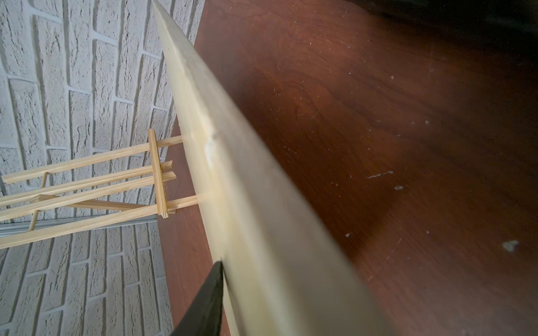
If we only count the gripper's forward direction, how far is the easel at pixel (157, 174) from the fingertips? Give it in cm. Round it. Use a full sentence.
Depth-wise, along the approach, the easel at pixel (157, 174) lies in front of the fingers by 26 cm.

So is the easel at pixel (157, 174) left of the fingers, or right of them? Use a full sentence.
The easel at pixel (157, 174) lies to the gripper's left.

